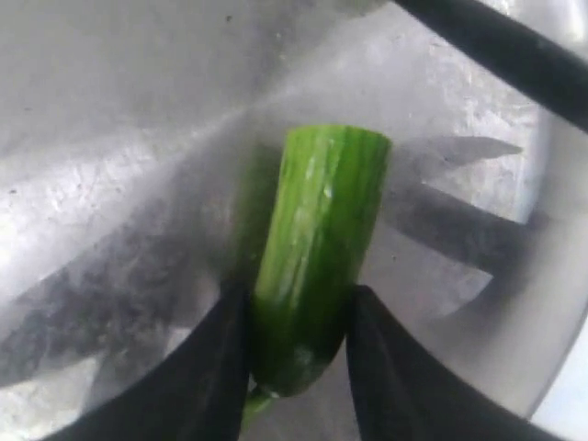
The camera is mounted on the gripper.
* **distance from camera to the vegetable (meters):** 0.099
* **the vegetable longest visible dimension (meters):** 0.064
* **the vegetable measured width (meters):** 0.023
